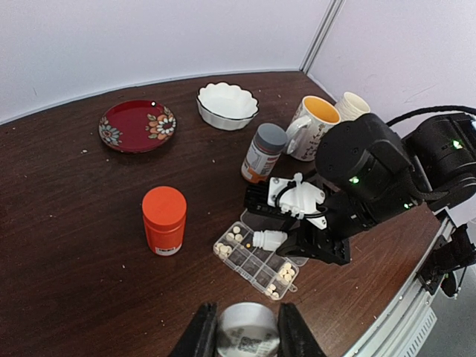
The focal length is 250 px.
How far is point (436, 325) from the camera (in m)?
0.372
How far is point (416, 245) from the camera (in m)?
0.494
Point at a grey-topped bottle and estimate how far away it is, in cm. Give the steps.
Location: (262, 152)
Opposite edges: (249, 146), (276, 160)
Apparent size = sqrt((276 - 249)^2 + (160 - 146)^2) = 30 px
Actual size: about 5.1 cm
Distance = focal length * actual size / apparent size = 250 * 5.1 / 30 = 42.5 cm
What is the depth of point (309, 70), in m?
0.879
